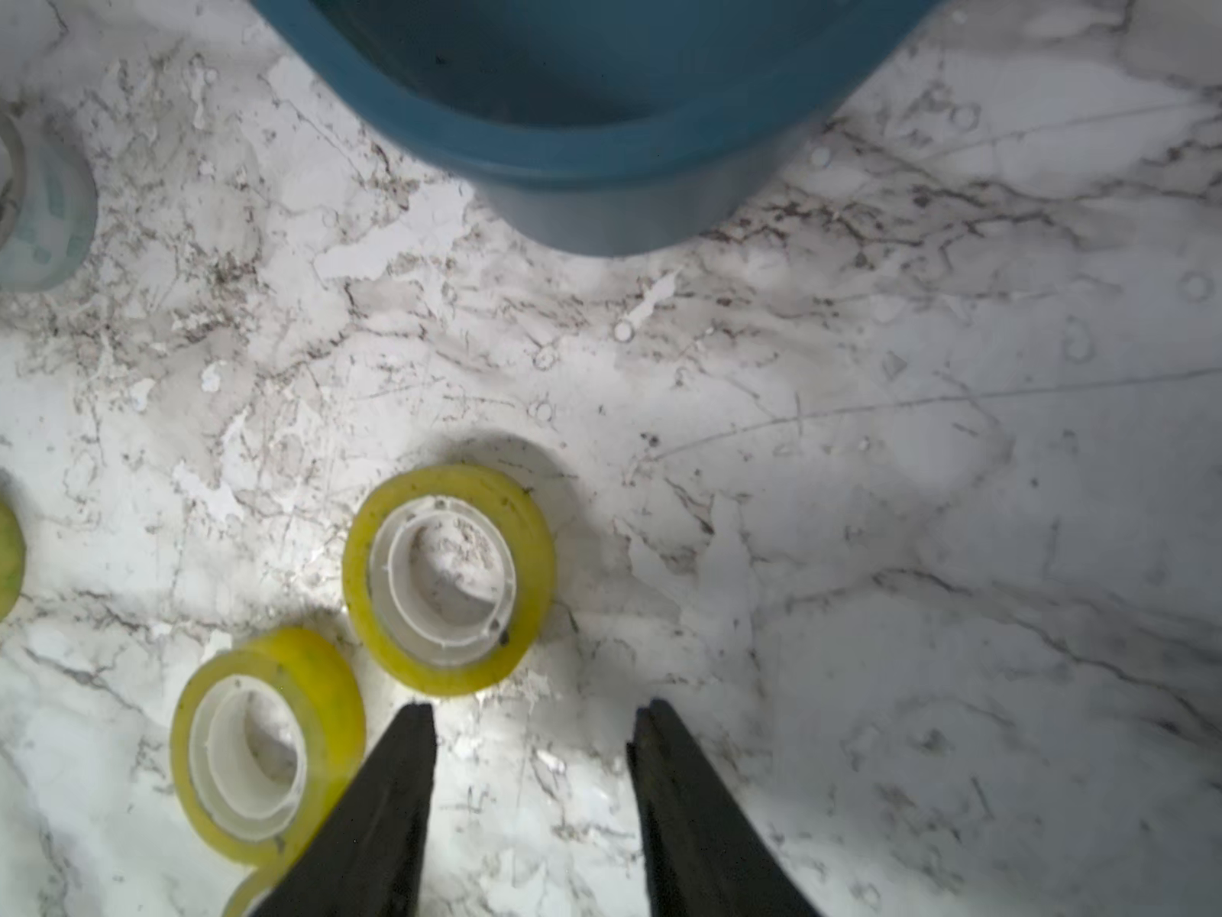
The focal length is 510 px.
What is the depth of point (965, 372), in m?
0.111
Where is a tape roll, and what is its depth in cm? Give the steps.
Location: (447, 644)
Edges: (343, 580), (554, 580)
Apparent size = 554 − 343 = 211 px
Real size ≈ 5.0 cm
Distance from the camera = focal length × real size ÷ apparent size = 510 × 5.0 ÷ 211 = 12.1 cm
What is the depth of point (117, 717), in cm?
15.5
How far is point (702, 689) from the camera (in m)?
0.121
